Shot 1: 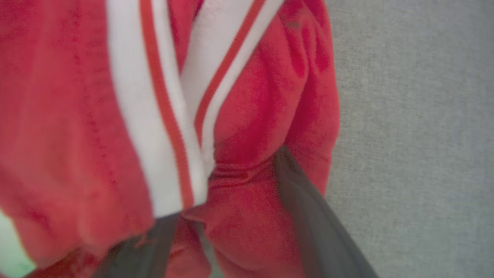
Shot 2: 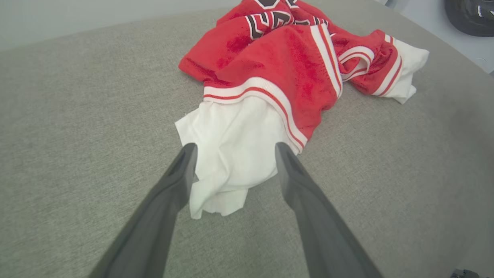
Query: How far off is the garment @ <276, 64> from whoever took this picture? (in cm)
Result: 17.1 cm
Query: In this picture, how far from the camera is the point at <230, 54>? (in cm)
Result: 20.0 cm
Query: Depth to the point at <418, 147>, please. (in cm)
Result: 23.2 cm
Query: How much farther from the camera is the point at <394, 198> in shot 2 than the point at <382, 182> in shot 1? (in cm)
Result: 9.6 cm
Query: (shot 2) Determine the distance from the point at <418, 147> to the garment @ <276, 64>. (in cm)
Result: 20.4 cm
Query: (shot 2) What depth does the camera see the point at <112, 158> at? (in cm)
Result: 16.7 cm
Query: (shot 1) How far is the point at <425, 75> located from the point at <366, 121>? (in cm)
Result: 4.2 cm
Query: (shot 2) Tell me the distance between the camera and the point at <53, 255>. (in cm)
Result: 12.6 cm
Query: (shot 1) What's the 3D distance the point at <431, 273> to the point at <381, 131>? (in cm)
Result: 8.8 cm
